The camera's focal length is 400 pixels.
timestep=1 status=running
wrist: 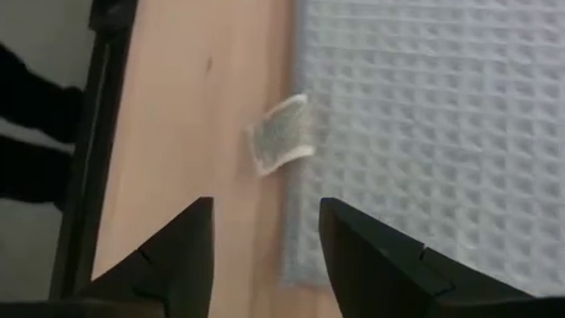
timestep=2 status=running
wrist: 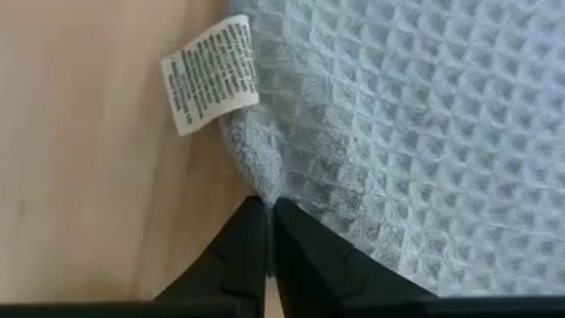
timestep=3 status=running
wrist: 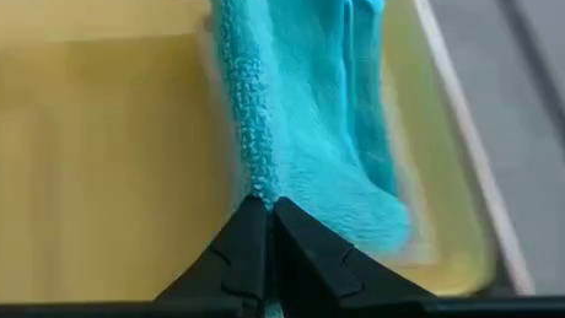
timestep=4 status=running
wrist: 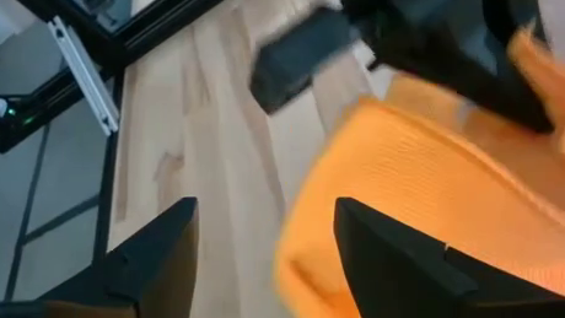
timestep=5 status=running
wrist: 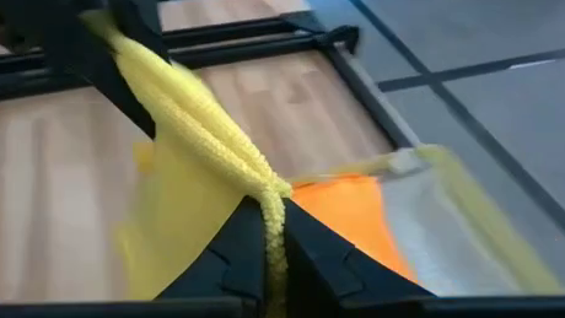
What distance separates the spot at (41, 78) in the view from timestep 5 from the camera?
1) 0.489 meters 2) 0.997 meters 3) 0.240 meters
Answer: 1
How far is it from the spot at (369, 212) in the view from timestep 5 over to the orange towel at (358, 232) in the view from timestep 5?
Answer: 0.025 meters
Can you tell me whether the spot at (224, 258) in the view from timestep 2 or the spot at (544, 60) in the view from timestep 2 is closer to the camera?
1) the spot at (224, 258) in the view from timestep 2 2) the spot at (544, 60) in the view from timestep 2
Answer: 1
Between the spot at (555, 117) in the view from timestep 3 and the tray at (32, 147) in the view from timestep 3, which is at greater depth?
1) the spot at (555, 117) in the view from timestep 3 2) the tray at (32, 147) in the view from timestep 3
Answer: 1
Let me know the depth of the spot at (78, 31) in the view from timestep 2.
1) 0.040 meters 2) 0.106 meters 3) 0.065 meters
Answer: 2
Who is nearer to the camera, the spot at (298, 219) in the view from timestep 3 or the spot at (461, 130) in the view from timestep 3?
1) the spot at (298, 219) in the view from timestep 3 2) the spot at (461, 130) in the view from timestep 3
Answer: 1
